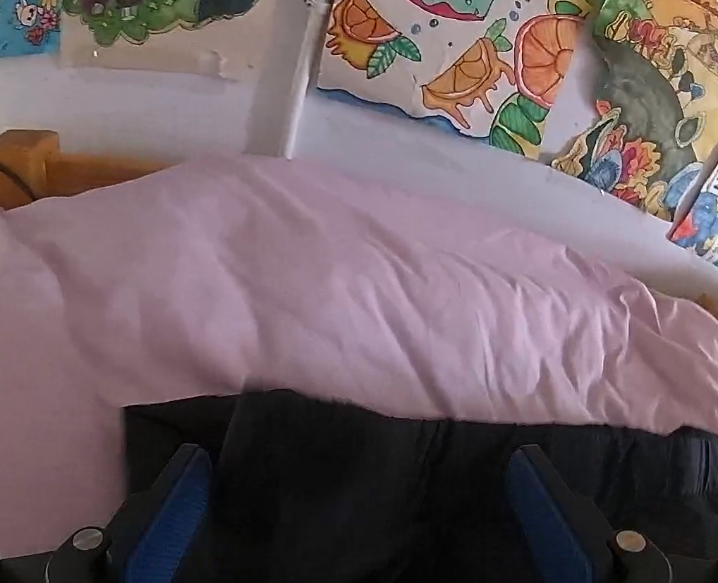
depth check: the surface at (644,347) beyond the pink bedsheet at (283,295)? yep
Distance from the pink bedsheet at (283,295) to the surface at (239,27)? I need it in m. Looks like 0.284 m.
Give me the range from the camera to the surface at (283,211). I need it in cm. The surface at (283,211) sits about 34.2 cm away.
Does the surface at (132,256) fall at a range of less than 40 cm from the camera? yep
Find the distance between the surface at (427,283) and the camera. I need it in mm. 353 mm or so.
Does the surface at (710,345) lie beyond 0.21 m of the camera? yep
